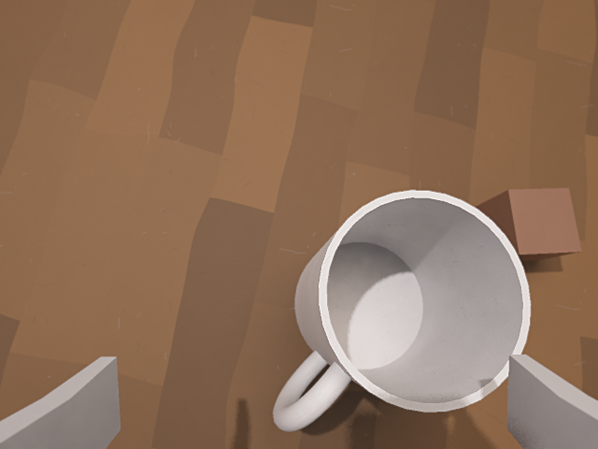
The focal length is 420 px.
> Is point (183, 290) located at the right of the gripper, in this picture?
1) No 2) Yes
1) No
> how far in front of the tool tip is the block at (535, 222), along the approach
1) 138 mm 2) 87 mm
1) 138 mm
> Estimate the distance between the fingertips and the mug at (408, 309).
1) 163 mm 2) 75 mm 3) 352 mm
1) 163 mm
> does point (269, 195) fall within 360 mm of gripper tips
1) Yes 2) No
1) Yes
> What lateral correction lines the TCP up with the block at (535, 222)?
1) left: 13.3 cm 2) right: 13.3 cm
2) right: 13.3 cm
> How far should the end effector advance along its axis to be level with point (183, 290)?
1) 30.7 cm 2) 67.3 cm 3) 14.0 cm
3) 14.0 cm
